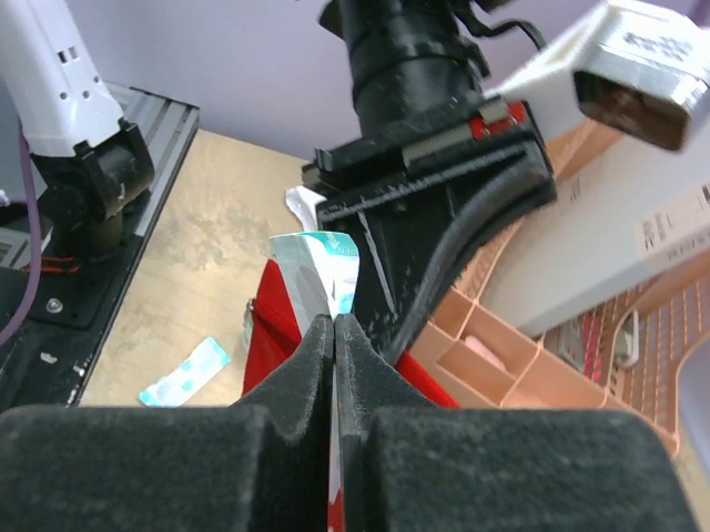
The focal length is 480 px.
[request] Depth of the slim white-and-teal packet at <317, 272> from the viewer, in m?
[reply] 0.138 m
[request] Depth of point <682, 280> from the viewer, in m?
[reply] 0.632 m
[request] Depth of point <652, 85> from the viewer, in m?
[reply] 0.159 m
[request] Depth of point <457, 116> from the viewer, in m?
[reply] 0.186 m
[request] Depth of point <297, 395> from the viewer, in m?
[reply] 0.084 m
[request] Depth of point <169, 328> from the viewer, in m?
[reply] 0.471 m
